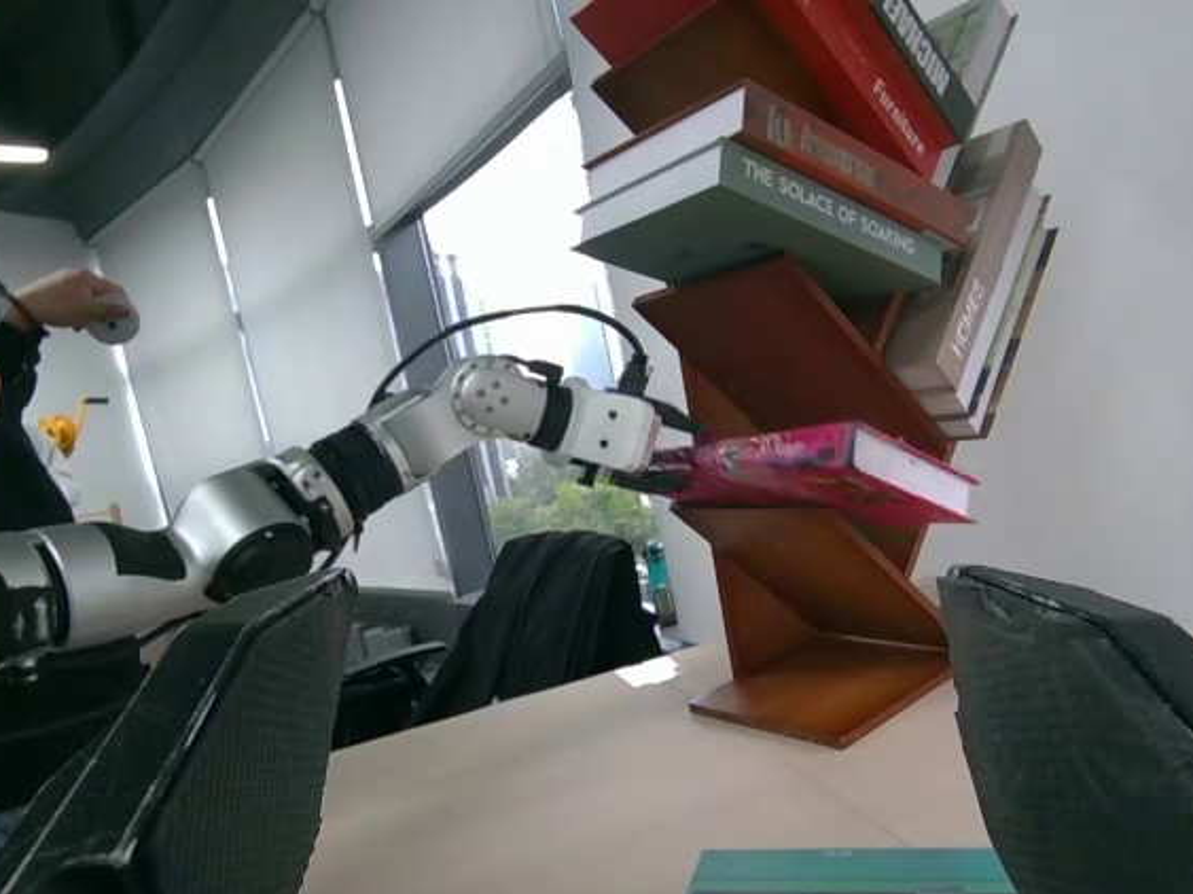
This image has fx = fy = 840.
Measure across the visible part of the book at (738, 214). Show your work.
True size ≈ 20.4 cm
Opposite edges: (592, 202), (910, 230)
Size in pixels = sqrt((910 - 592)^2 + (230 - 202)^2) = 319 px
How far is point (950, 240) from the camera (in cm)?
55.6
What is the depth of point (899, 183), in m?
0.515
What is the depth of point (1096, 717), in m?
0.070
